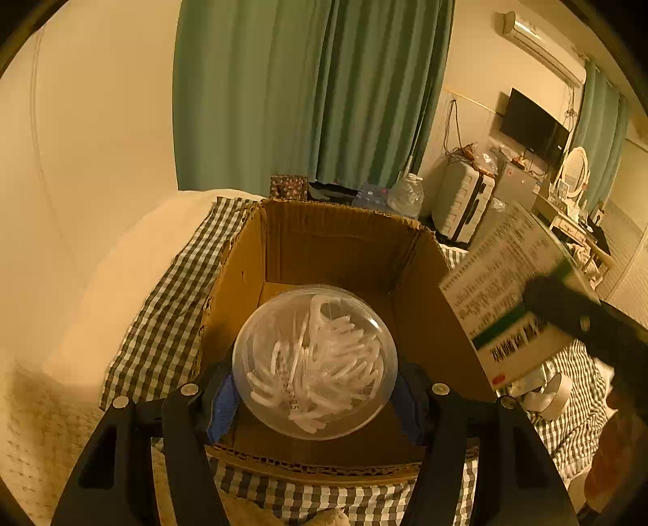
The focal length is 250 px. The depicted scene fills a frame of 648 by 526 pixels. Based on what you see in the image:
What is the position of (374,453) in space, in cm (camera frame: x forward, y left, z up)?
(22.0, -6.6, -19.6)

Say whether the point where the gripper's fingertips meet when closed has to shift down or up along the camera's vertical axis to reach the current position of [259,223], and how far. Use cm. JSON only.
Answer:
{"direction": "up", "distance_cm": 9.7}

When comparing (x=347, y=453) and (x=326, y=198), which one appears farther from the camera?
(x=326, y=198)

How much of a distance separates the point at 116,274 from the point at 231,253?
12.11 inches

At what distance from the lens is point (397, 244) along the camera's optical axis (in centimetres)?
30.7

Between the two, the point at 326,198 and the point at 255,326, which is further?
the point at 326,198

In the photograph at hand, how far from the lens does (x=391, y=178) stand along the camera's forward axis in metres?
1.89

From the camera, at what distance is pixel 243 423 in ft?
0.75

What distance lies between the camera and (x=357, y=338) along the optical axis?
0.303 ft

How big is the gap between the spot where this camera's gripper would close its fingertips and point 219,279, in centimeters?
11.0

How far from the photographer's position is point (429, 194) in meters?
1.84

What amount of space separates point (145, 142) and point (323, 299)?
0.49 metres

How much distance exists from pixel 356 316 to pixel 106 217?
1.523 ft

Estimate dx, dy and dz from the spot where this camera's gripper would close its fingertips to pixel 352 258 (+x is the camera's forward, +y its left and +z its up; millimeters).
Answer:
(202, -51, 58)

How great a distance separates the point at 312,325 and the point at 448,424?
0.06 meters

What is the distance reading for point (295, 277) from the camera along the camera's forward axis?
362mm

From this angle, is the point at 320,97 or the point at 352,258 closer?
the point at 352,258

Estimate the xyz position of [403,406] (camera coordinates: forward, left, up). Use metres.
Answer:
(0.079, -0.033, -0.048)

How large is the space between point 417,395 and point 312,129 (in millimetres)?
1997

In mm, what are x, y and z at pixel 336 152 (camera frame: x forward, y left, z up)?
(1858, -177, 1012)

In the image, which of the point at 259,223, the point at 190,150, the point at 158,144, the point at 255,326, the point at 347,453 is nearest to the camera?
the point at 255,326

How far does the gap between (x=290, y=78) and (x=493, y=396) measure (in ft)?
4.96

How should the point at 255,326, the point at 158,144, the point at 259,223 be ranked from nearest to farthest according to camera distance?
the point at 255,326
the point at 259,223
the point at 158,144

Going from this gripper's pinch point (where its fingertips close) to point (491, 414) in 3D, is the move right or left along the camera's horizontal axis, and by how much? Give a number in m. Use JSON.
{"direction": "right", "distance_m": 0.061}

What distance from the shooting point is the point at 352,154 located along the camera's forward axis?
1.83m

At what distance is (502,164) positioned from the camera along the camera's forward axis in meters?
1.23

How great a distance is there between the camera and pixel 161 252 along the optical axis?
40.0cm
